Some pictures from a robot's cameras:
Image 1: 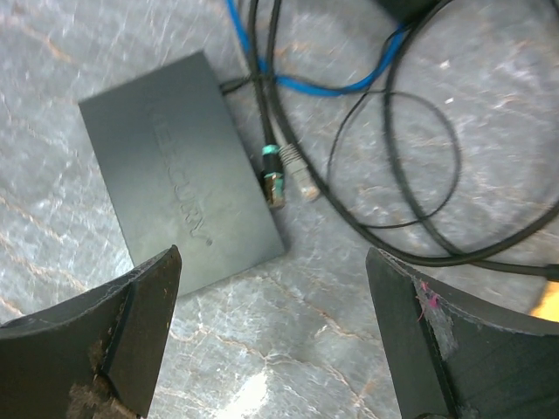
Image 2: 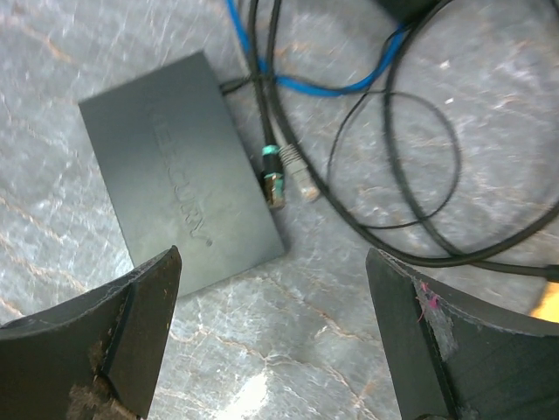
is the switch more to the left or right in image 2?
Left.
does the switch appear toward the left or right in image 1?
Left.
